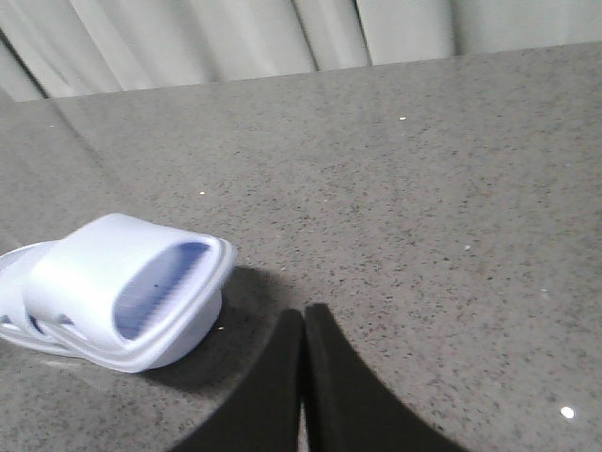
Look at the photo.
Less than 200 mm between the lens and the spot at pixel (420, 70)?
no
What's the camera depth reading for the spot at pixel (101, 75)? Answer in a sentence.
Relative to the camera, the spot at pixel (101, 75) sits at a depth of 771 mm.
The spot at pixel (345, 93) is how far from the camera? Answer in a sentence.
The camera sees the spot at pixel (345, 93) at a depth of 512 mm.
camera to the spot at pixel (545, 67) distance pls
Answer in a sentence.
The camera is separated from the spot at pixel (545, 67) by 423 mm.
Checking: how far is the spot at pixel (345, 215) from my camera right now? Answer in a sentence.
The range from the camera to the spot at pixel (345, 215) is 374 mm.
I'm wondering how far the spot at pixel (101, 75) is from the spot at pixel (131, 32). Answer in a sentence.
Between the spot at pixel (131, 32) and the spot at pixel (101, 75), the distance is 138 mm.
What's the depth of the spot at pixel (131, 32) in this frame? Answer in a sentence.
Looking through the camera, the spot at pixel (131, 32) is about 669 mm away.
